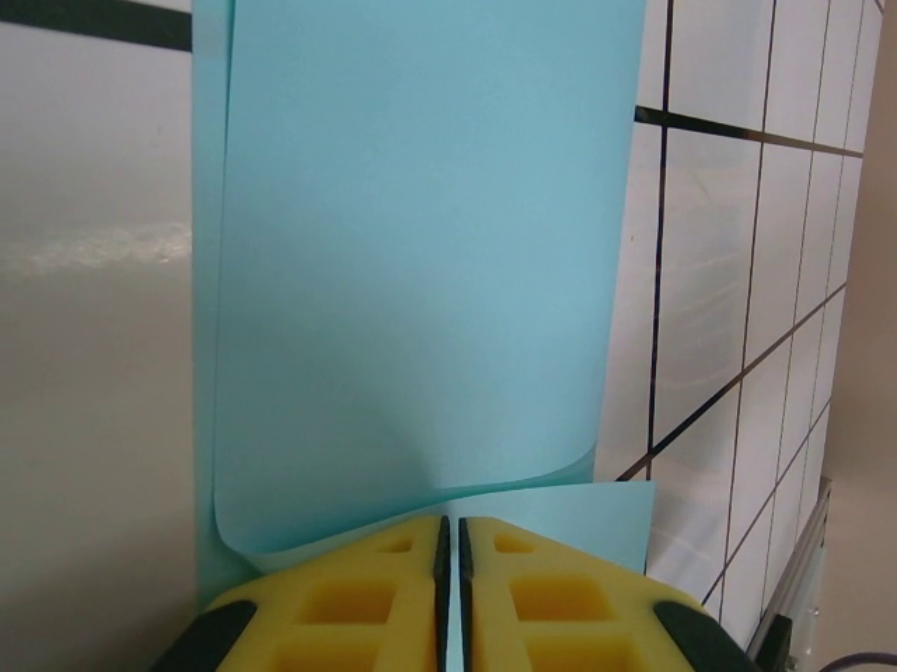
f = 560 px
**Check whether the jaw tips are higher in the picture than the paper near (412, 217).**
No.

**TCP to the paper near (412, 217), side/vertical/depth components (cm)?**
Left 0.7 centimetres, then up 5.1 centimetres, then forward 1.7 centimetres.

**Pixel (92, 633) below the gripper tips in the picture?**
Yes.

